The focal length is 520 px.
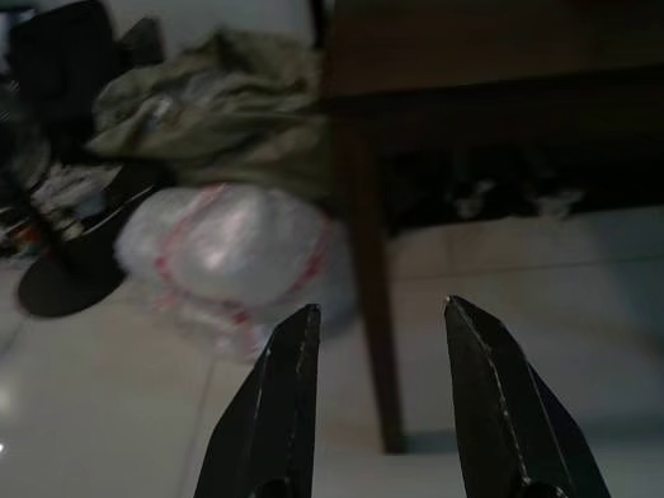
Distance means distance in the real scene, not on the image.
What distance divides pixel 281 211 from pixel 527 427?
98.5 cm

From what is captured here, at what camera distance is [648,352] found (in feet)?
3.13

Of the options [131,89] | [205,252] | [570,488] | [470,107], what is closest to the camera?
[570,488]

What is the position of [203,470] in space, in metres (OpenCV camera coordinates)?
(-0.018, 0.031, 0.071)

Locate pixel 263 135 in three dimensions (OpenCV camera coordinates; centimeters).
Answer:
(-14.5, -23.9, 110.0)

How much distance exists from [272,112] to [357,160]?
2.085 ft

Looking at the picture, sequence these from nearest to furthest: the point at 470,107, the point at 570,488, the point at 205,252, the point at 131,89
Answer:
the point at 570,488 < the point at 470,107 < the point at 205,252 < the point at 131,89

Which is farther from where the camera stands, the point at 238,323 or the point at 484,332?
the point at 238,323

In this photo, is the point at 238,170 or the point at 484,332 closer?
the point at 484,332

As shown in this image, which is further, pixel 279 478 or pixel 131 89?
pixel 131 89

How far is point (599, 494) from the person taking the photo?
0.06 m

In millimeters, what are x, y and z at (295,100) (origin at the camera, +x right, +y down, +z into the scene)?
(-78, -313, 1104)

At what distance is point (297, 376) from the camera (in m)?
0.08

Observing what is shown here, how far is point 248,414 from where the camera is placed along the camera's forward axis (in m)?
0.08

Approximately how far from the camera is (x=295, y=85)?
3.814 feet

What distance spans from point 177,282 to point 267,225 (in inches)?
8.12

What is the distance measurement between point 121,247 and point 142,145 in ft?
0.73

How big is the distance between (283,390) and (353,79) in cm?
42.9

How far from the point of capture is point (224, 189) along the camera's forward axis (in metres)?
1.10

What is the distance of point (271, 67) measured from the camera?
126.2cm

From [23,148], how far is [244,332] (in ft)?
2.01

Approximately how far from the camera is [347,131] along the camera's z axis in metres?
0.48

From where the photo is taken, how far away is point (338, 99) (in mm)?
454
